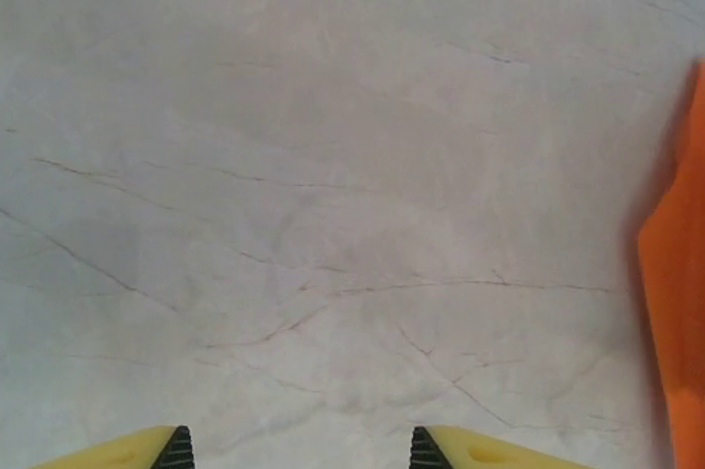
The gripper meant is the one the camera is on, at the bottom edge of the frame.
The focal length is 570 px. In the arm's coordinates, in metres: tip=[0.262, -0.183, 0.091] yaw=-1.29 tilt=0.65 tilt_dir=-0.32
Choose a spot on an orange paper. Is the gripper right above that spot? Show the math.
Orange paper: pixel (704, 235)
Spot straight below the gripper: (196, 381)
Offset right in the image ≈ 0.209 m
Offset up in the image ≈ 0.046 m
Image right, in the arm's axes = (cos(yaw), sin(yaw)) = (cos(-1.29), sin(-1.29)) = (0.277, -0.961)
Image up, in the arm's axes = (-sin(yaw), cos(yaw)) = (0.961, 0.277)
Move = offset right × image right + offset up × image up = 0.209 × (0.277, -0.961) + 0.046 × (0.961, 0.277) = (0.102, -0.188) m
New position = tip + move = (0.262, -0.183) + (0.102, -0.188) = (0.364, -0.371) m
Length of the move = √(0.102² + (-0.188)²) = 0.214 m
Lined up (within 0.02 m)? 0.214 ≥ 0.02, so no
